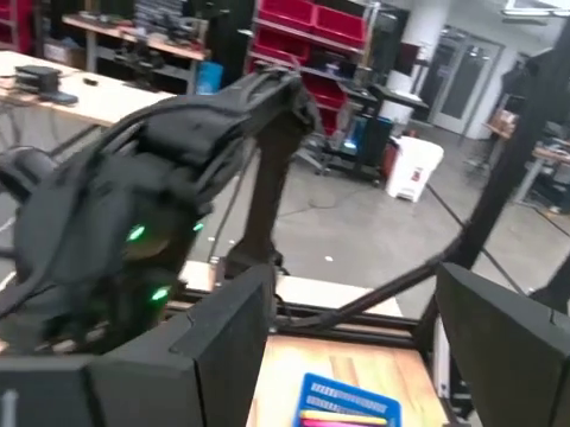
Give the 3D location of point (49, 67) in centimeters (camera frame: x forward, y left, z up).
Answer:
(195.7, 112.6, 70.5)

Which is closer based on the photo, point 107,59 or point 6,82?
point 6,82

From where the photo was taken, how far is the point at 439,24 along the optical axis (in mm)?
4362

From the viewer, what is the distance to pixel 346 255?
270.2 centimetres

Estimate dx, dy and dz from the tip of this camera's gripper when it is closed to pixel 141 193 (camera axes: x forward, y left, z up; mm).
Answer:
(132, 106, 32)

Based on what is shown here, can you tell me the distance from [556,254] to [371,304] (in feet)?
12.80

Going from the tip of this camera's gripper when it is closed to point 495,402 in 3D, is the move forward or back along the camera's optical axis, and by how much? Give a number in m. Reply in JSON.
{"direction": "back", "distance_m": 0.034}

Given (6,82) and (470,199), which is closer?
(6,82)

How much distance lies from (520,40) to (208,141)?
5894mm

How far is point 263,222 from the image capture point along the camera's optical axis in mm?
599

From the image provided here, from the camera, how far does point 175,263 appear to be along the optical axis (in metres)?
0.30

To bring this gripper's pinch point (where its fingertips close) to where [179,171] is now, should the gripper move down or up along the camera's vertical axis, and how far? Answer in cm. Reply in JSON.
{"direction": "up", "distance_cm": 5.0}

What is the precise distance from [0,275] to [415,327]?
73.99 inches

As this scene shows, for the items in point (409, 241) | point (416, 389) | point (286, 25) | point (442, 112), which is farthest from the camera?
point (442, 112)

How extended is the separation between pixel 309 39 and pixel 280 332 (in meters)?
3.69

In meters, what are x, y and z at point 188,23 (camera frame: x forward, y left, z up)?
(3.903, 0.945, 1.883)

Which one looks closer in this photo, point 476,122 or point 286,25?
point 286,25

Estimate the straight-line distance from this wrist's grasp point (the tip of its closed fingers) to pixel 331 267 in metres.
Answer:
2.45

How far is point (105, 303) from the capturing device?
0.25 metres

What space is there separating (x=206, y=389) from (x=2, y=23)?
480.4cm

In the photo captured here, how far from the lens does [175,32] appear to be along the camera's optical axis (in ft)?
12.87

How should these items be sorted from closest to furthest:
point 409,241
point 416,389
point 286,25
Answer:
point 416,389 < point 409,241 < point 286,25

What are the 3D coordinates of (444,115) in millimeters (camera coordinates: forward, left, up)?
(5135, -2214, 1358)

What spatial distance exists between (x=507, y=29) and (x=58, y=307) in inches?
232.86

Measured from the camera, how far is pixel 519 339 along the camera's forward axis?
0.216 feet

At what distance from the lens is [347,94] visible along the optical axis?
3.76m

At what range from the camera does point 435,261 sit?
0.66 meters
